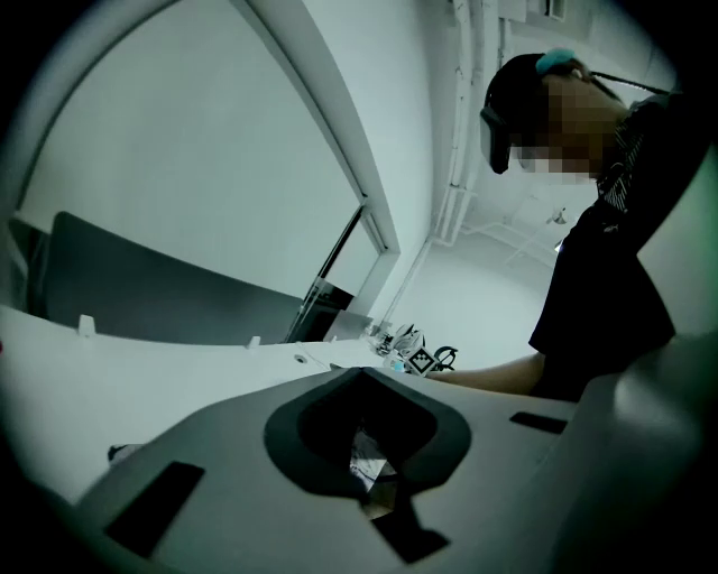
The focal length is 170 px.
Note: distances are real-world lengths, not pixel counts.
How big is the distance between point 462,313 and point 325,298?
235.5cm

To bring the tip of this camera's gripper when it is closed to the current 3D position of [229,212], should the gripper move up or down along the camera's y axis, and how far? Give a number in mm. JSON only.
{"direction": "up", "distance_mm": 307}

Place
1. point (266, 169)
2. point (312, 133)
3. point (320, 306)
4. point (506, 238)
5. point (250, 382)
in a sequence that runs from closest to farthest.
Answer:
1. point (250, 382)
2. point (266, 169)
3. point (312, 133)
4. point (320, 306)
5. point (506, 238)

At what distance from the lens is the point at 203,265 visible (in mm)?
466

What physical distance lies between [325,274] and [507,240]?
3316mm

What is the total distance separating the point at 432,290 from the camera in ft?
9.261

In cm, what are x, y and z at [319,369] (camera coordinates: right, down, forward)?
(-18.5, 38.3, 72.5)

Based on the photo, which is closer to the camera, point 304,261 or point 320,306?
point 304,261

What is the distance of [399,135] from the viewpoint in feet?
2.610

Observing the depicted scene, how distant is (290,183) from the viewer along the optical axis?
607mm

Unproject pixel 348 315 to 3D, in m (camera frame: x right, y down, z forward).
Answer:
(-0.076, 0.203, 1.164)

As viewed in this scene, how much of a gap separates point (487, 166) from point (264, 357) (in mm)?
3045

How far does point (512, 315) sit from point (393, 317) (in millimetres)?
2133

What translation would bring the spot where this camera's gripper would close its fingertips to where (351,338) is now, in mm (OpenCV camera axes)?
(-75, 400, 1339)

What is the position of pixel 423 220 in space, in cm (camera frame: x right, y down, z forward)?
(84.9, -87.7, 208.5)

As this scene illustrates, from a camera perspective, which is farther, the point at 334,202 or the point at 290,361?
the point at 334,202

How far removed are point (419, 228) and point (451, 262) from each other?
1245mm

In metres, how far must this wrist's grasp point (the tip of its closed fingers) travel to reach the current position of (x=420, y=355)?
0.368

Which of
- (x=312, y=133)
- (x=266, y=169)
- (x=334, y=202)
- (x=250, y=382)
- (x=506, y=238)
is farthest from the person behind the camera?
(x=506, y=238)

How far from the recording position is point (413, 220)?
66.55 inches

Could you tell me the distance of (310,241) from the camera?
2.835 feet

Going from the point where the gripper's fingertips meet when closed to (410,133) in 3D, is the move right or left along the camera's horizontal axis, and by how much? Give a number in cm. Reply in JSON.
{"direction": "right", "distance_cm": 32.7}

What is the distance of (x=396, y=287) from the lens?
8.016 feet

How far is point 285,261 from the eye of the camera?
78.5 cm

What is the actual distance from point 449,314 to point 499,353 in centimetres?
114.6

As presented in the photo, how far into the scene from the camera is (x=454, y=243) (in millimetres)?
2875

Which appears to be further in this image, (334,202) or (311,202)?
(334,202)
